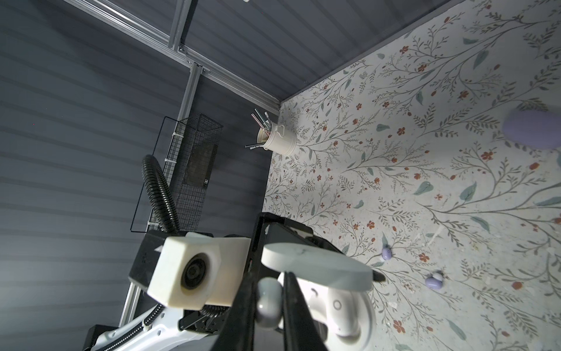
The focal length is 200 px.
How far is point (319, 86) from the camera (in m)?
0.692
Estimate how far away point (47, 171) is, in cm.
51.0
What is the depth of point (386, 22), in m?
0.501
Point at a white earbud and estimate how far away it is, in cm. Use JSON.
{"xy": [342, 323], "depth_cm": 9.9}
